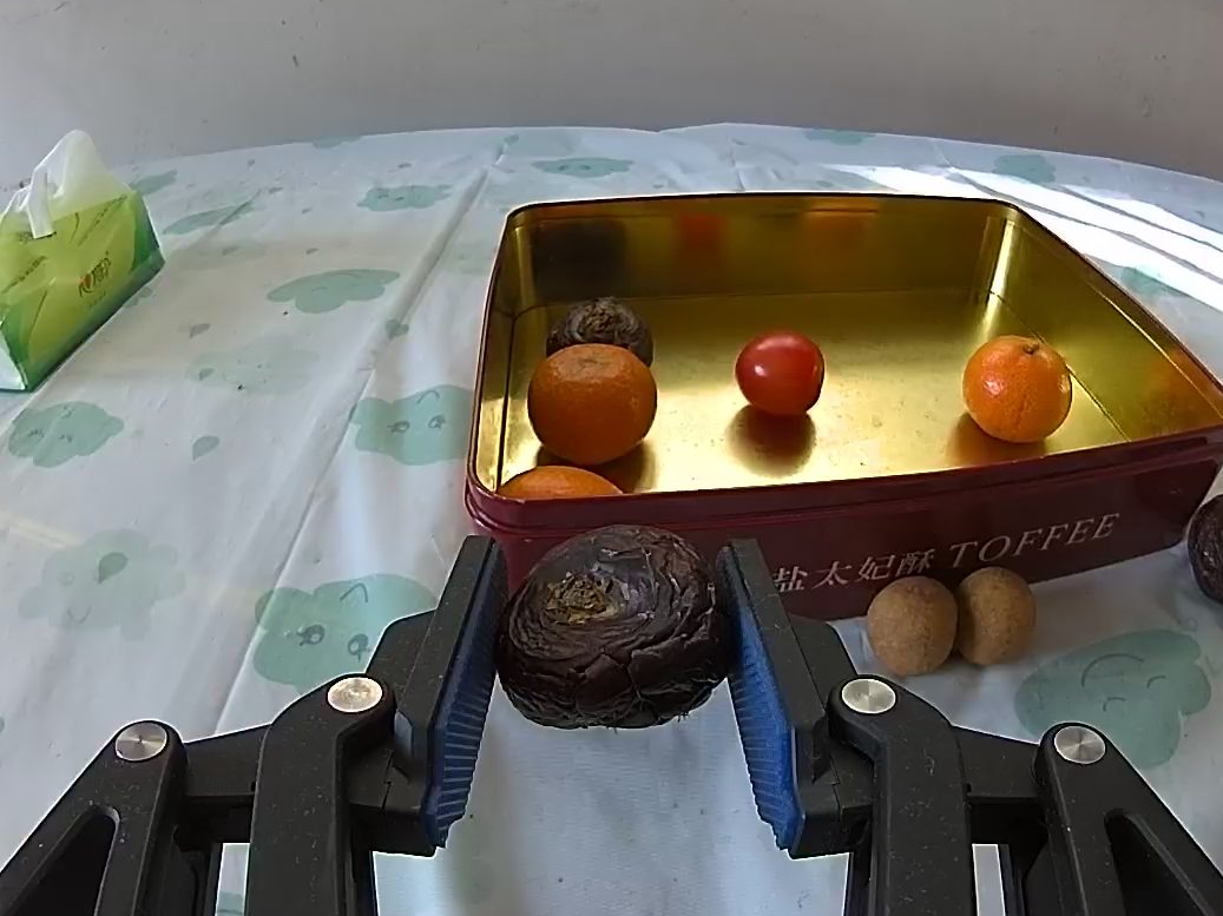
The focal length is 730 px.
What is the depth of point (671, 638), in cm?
9.8
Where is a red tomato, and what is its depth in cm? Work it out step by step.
Pixel: (777, 370)
Edges: (736, 373), (823, 373)
Size in the image = 823 − 736 = 87 px
Real size ≈ 3.0 cm
Depth = focal length × real size ÷ size in the image = 730 × 3.0 ÷ 87 = 25.2 cm
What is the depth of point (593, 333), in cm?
26.0
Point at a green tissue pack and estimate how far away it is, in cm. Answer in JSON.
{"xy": [70, 248], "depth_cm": 30.1}
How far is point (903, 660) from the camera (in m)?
0.156
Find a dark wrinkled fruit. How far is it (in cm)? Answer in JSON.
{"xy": [619, 631], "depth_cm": 9.9}
